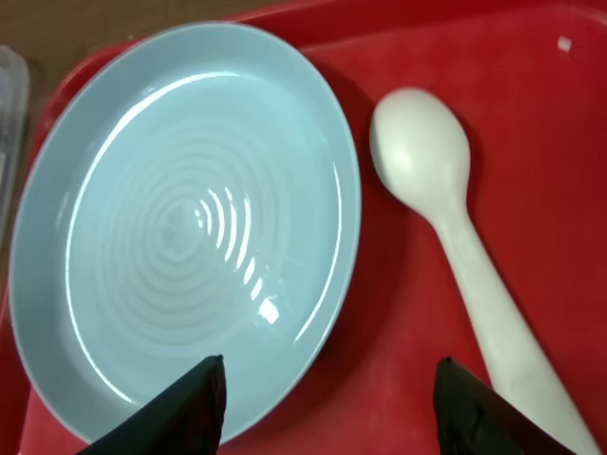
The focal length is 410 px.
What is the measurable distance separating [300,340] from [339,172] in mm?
64

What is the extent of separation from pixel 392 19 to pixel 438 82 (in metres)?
0.035

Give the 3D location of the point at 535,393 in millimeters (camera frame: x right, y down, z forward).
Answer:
(69, 50, 118)

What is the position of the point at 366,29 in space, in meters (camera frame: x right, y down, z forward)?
(0.027, -0.084, 0.172)

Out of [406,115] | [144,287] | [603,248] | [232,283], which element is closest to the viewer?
[603,248]

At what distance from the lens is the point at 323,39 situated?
7.14 inches

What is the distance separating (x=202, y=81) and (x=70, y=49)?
0.442 ft

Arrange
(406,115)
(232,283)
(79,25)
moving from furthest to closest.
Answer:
(79,25) → (232,283) → (406,115)

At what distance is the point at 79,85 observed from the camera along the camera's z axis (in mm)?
234

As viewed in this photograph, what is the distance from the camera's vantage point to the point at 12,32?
309 mm

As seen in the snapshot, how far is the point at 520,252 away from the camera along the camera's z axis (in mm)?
131

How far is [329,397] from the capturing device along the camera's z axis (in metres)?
0.150

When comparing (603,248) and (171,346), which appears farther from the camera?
(171,346)

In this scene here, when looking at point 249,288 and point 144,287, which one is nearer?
point 249,288

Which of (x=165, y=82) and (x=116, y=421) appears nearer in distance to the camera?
(x=116, y=421)

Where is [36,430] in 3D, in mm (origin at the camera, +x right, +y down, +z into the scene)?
(-133, 102, 213)

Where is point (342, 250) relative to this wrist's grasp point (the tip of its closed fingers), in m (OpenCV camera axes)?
(0.008, -0.026, 0.050)

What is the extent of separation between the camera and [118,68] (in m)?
0.206

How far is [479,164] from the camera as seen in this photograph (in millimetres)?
143

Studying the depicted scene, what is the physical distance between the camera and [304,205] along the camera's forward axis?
16.6 centimetres

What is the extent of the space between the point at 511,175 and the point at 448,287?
4.5 centimetres

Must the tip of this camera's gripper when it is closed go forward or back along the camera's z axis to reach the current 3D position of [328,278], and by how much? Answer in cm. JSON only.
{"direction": "forward", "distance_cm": 5.9}

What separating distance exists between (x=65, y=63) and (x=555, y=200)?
292 millimetres

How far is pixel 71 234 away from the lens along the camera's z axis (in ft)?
0.730

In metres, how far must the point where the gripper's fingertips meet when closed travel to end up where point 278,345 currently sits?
0.067

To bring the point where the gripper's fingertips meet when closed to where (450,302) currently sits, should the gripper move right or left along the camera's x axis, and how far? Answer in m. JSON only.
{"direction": "right", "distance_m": 0.045}

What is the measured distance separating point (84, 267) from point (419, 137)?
0.176 m
